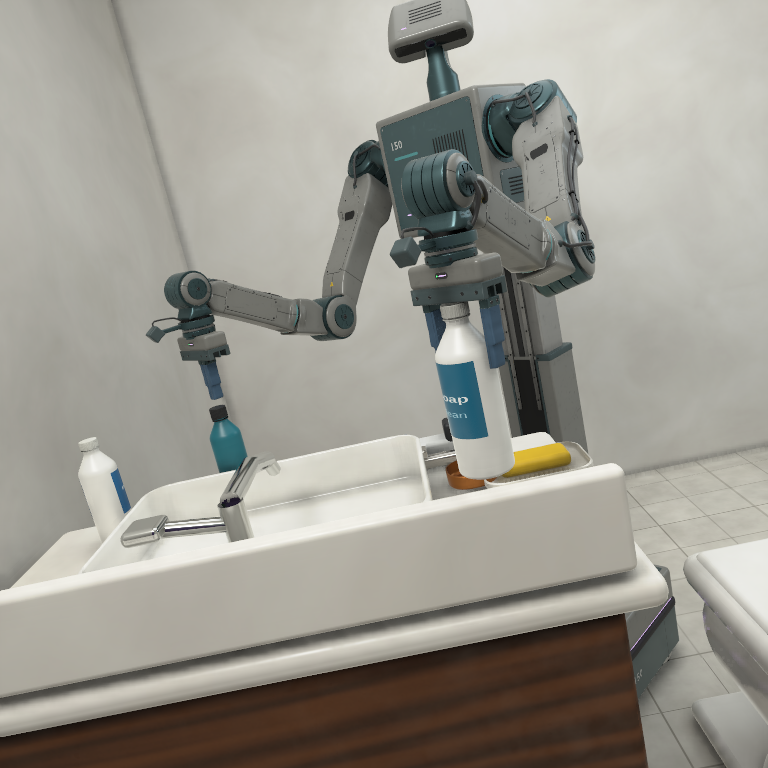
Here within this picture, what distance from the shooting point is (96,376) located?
5.831 feet

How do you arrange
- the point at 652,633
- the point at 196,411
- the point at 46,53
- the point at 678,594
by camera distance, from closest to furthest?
1. the point at 652,633
2. the point at 46,53
3. the point at 678,594
4. the point at 196,411

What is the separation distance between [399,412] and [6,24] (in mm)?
1908

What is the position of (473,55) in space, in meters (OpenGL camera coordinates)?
(0.346, 1.269, -2.612)

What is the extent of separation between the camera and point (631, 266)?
2.806m

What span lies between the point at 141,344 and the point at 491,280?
1619 millimetres

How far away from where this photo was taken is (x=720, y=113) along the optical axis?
2669 millimetres

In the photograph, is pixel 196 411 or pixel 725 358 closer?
pixel 196 411

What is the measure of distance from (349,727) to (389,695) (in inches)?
2.64

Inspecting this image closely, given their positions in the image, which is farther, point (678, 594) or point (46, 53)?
point (678, 594)

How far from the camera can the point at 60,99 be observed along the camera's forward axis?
1.925 m

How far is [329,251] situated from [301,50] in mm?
766

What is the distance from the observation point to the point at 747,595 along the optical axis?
128.8 cm

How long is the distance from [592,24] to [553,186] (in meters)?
1.863

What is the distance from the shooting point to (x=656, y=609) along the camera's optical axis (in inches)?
69.66

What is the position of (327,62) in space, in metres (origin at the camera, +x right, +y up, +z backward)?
(-0.218, 1.243, -2.614)

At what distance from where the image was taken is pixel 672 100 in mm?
2656

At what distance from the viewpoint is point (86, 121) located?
6.812 ft

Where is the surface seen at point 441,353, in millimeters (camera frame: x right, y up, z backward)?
(69, 37, -810)

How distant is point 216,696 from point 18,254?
1.155m

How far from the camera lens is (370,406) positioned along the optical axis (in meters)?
2.938

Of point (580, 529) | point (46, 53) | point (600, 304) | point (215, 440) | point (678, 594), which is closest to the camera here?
point (580, 529)

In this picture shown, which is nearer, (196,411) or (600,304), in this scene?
(196,411)
